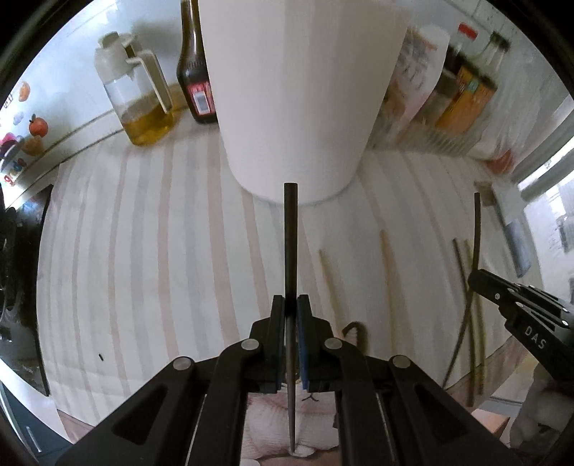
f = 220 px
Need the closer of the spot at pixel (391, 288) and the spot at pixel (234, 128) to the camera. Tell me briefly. The spot at pixel (234, 128), I think.
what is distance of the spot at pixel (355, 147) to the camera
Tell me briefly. Somewhere near 17.2 cm.
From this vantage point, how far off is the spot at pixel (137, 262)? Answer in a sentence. The spot at pixel (137, 262) sits about 20.3 cm away.
